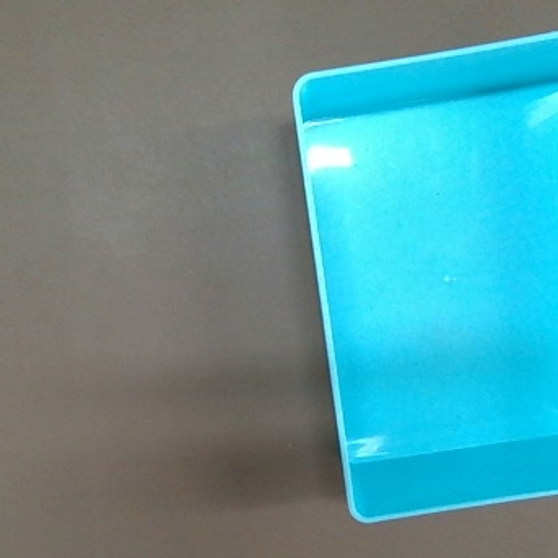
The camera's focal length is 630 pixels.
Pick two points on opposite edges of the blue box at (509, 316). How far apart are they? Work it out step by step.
Real size: about 31.8 cm
Opposite edges: (473, 48), (533, 495)
Apparent size = sqrt((533 - 473)^2 + (495 - 48)^2) = 451 px
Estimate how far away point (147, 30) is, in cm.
50.7
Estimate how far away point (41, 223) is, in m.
0.54
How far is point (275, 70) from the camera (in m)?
0.51
